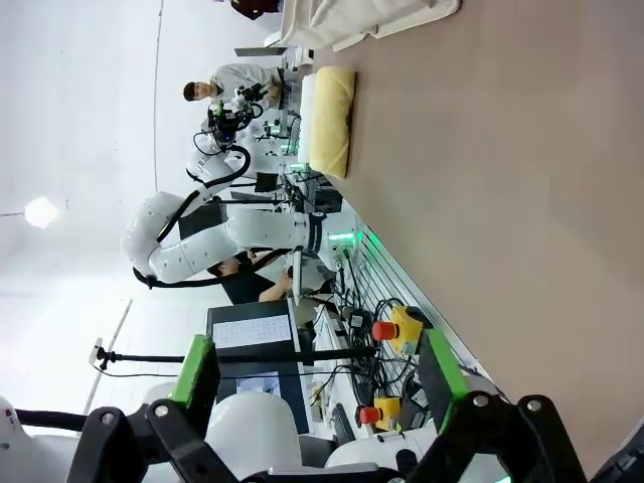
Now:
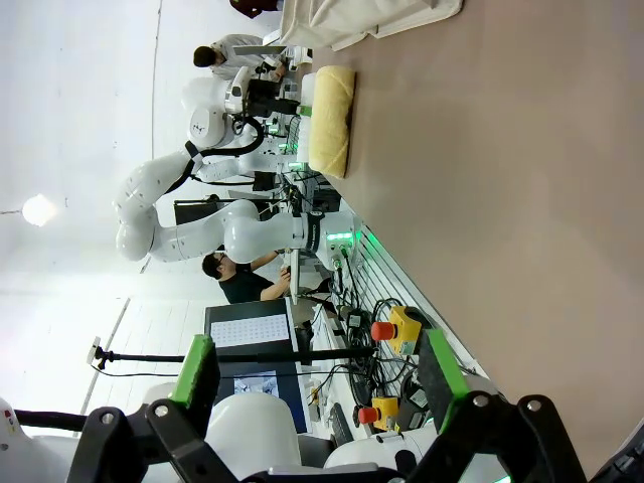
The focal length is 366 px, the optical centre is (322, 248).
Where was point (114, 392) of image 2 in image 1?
[116, 393]
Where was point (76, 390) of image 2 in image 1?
[79, 391]
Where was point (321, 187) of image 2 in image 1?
[323, 188]
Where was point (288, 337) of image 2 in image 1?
[290, 338]
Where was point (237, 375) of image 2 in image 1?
[239, 376]
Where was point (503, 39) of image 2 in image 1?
[501, 38]
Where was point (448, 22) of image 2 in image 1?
[445, 21]
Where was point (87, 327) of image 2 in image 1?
[87, 328]
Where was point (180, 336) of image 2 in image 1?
[183, 337]
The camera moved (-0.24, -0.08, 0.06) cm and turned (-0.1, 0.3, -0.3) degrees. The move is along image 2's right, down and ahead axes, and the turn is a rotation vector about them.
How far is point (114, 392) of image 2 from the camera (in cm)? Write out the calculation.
Same point in image 1: (116, 393)
Lens distortion: too large to triangulate
Depth by eye: about 321.6 cm
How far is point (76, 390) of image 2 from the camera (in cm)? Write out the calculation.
Same point in image 1: (79, 391)
Lens distortion: too large to triangulate
Depth by eye: about 310.4 cm
